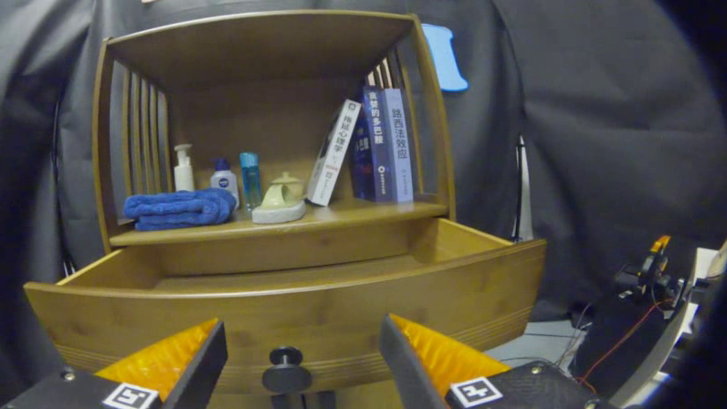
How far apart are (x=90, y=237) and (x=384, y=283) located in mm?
821

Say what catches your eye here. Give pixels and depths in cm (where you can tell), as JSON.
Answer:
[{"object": "round black knob", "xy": [285, 371]}, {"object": "wooden cabinet", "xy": [270, 51], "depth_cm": 51.2}, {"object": "countertop", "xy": [352, 216], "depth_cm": 45.9}, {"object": "folded blue towel", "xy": [179, 208], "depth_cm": 40.2}]

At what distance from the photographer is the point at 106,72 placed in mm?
301

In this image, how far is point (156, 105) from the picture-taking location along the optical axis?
54.1 centimetres

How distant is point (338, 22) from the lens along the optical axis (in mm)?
426

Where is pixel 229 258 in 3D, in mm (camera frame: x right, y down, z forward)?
(-234, 112, 484)

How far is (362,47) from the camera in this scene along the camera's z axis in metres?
0.545

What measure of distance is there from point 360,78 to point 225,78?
36.1cm

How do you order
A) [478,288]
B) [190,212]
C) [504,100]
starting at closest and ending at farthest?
[478,288] < [190,212] < [504,100]

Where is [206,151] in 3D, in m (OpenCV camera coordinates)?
(-0.393, -0.161, 0.677)

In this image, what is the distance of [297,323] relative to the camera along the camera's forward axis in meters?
0.216

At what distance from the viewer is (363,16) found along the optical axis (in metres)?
0.412

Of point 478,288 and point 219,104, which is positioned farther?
point 219,104

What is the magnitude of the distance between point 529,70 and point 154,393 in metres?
1.347

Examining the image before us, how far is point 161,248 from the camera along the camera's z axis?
443 mm

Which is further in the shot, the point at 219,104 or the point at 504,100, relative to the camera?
the point at 504,100

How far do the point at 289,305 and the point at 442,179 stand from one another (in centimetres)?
34.7

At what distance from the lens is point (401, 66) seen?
54.4cm
